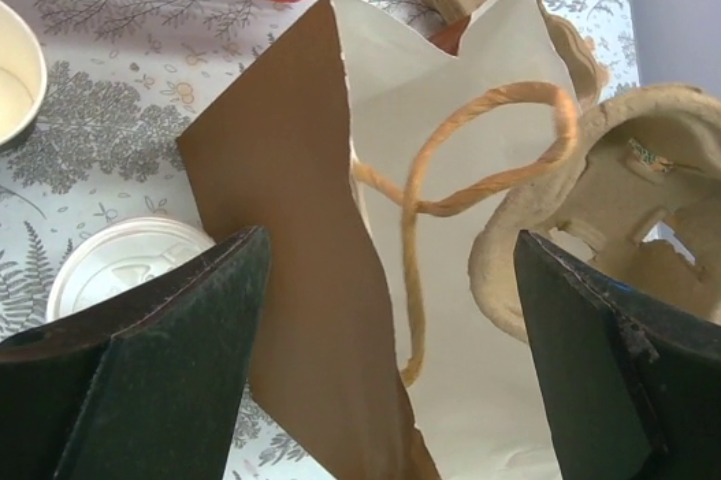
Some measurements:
lateral move to align with the white lid at (132, 252): left: 13.3 cm
the cup at (7, 64) forward separation from the jaw tips along the gripper's pointing direction: 18.4 cm
jaw tips to the white lid at (132, 252) forward along the gripper's axis: 6.1 cm
the cup at (7, 64) left/right of gripper: left
